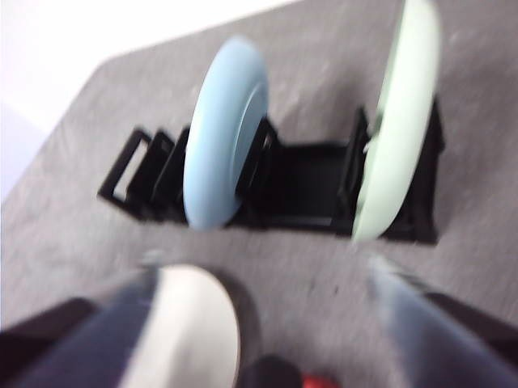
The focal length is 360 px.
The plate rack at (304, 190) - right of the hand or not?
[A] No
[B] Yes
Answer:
[B]
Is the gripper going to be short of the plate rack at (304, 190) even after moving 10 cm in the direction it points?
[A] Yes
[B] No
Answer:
[A]
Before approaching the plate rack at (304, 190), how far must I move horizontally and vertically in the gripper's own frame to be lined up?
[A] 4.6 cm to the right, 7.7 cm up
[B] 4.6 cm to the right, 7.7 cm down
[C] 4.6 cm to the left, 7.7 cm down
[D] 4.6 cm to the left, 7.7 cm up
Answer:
[B]
